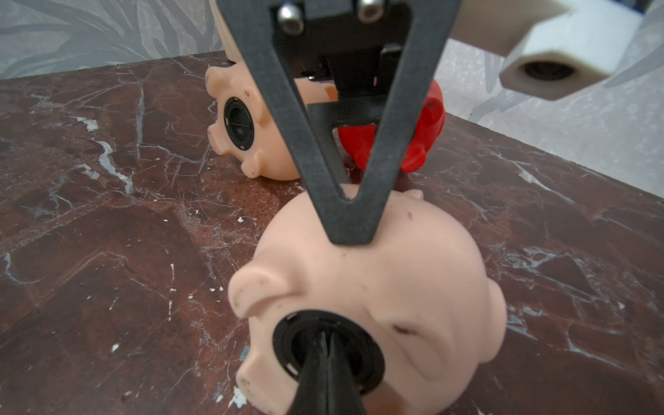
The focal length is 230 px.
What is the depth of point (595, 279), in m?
0.208
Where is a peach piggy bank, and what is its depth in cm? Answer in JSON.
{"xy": [409, 286], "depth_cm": 7.8}
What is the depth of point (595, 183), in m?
0.315
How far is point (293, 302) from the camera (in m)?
0.082
